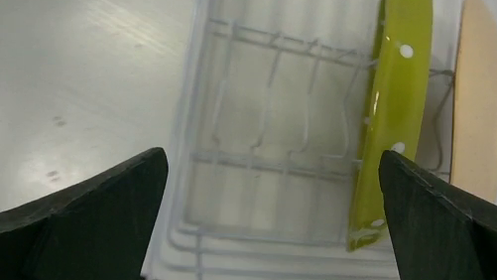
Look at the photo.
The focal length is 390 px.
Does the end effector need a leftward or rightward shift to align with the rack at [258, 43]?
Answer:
left
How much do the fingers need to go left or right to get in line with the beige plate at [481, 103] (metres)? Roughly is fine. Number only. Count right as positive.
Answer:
0.12
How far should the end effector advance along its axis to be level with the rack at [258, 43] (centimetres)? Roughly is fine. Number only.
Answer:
18
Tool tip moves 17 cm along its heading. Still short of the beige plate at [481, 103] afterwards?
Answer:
No.
